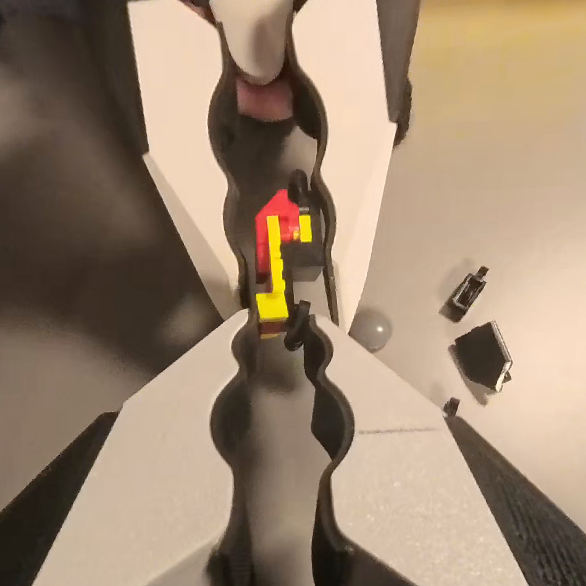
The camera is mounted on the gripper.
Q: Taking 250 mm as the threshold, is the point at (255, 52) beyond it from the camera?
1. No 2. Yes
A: 1. No
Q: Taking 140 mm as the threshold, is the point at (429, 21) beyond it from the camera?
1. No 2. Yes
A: 2. Yes
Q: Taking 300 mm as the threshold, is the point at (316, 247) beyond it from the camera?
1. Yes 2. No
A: 2. No
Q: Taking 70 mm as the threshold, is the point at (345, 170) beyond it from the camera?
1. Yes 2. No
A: 1. Yes
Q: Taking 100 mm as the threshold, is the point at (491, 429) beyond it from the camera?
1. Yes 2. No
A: 1. Yes
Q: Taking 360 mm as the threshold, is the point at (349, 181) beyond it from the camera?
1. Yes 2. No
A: 2. No
